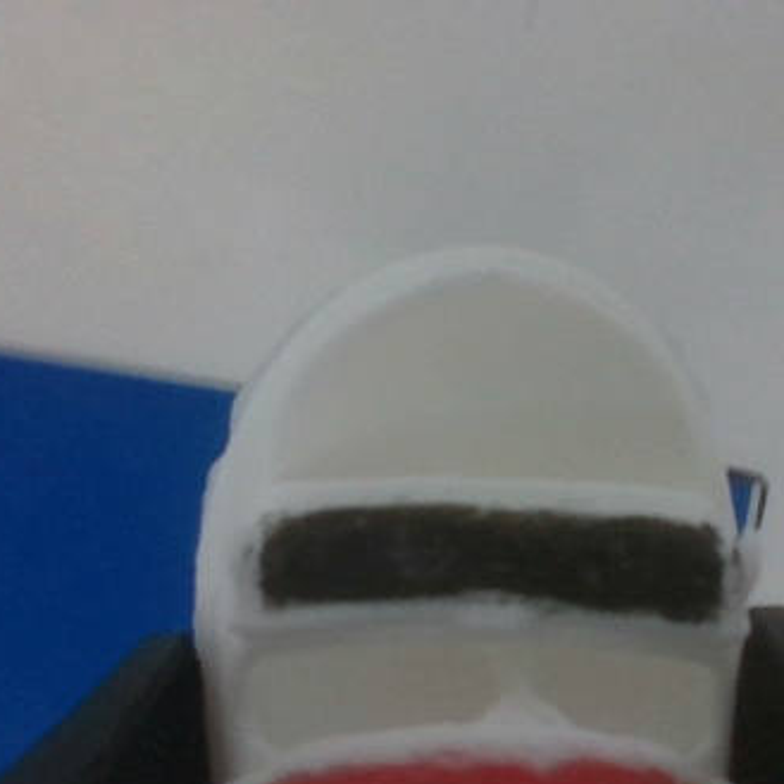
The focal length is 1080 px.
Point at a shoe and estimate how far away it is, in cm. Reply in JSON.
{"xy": [480, 594], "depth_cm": 8.7}
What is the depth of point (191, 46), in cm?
20.9
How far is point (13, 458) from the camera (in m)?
0.200
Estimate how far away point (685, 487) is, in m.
0.223
